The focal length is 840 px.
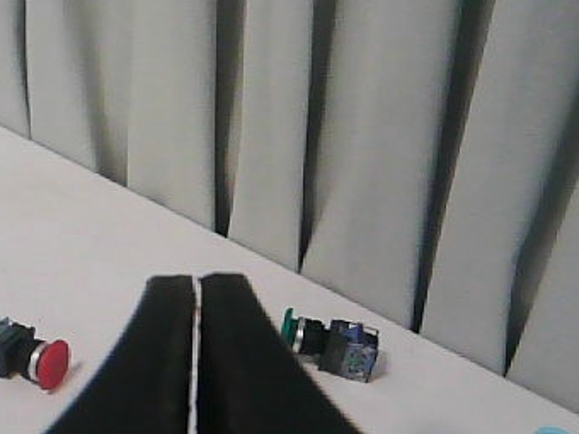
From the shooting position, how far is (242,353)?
0.301 ft

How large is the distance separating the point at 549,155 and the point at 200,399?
22.49 inches

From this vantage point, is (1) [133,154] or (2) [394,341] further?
(1) [133,154]

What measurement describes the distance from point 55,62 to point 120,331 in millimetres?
332

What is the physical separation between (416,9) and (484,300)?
0.243m

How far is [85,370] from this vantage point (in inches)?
26.53

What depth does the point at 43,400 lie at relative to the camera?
0.639 meters

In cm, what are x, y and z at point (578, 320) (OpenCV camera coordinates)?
(21.1, 7.5, 66.5)

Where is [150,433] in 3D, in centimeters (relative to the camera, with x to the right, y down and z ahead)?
(-1.2, 1.9, 7.6)

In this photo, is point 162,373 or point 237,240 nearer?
point 162,373

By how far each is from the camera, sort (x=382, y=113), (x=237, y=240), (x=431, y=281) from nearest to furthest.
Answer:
(x=382, y=113) → (x=431, y=281) → (x=237, y=240)

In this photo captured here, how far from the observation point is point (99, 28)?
33.84 inches

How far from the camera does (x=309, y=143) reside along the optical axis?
2.497ft

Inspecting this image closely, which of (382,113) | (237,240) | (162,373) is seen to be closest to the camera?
(162,373)

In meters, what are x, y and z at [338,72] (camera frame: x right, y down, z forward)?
(0.041, -0.122, 0.708)

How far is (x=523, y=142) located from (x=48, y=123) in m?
0.550

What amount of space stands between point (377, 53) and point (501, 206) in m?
0.147

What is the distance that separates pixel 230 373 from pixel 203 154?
2.450 ft

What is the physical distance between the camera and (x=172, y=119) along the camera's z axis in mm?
825

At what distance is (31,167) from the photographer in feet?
3.033

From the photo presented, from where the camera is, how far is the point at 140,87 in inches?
32.81

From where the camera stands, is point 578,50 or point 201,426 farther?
point 578,50

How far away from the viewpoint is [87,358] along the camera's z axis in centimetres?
68.5
